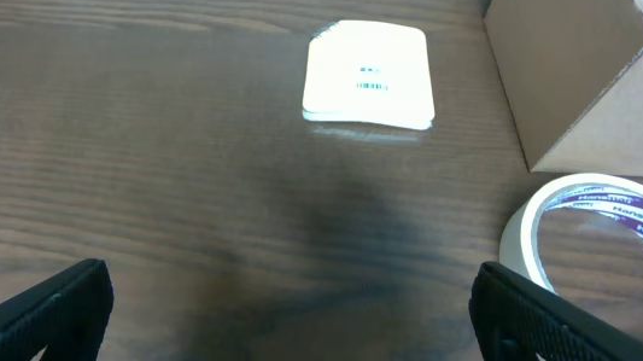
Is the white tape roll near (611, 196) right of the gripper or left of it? Right
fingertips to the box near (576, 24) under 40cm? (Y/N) Y
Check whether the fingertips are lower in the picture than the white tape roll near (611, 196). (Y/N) Y
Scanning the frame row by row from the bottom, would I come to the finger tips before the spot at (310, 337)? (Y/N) N
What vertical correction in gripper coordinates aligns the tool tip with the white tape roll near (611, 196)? Down: 3.5cm
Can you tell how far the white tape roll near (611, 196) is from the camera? 19.2cm
